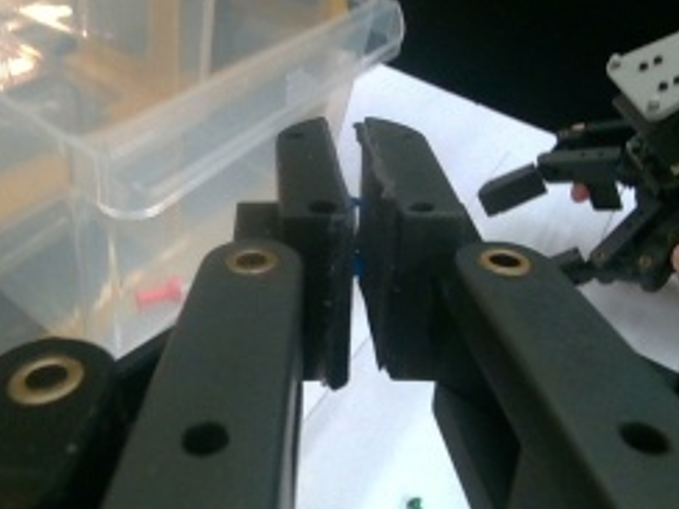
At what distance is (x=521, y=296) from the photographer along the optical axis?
7.1cm

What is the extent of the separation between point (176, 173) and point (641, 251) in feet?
0.91

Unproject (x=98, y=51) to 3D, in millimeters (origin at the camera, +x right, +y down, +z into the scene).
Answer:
(-82, -69, 197)

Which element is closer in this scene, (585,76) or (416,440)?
(416,440)

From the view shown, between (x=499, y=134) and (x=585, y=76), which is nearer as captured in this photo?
(x=499, y=134)

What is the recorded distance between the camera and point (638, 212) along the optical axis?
0.34m

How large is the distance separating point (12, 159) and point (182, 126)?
4.0 cm

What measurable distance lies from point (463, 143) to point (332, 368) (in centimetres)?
45.9

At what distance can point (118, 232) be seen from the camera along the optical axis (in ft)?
0.44

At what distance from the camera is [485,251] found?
0.260 ft

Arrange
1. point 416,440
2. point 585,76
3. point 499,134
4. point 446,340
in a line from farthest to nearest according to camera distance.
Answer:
point 585,76
point 499,134
point 416,440
point 446,340

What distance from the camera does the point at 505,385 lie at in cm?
6.6

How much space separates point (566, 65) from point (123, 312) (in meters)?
0.91

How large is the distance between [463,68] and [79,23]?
907mm

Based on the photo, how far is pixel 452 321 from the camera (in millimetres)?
81

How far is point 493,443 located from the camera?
0.247 feet

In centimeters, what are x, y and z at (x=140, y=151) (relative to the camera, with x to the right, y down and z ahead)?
(-3.8, -2.0, 11.2)

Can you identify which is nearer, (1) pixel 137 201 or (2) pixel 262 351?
(2) pixel 262 351

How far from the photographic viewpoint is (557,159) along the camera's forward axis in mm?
380

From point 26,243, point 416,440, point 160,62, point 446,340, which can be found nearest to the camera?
point 446,340

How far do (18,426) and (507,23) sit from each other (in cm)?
99.8

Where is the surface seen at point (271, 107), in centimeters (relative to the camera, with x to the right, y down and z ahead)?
(-1.7, -3.6, 14.4)

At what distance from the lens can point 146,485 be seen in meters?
0.05
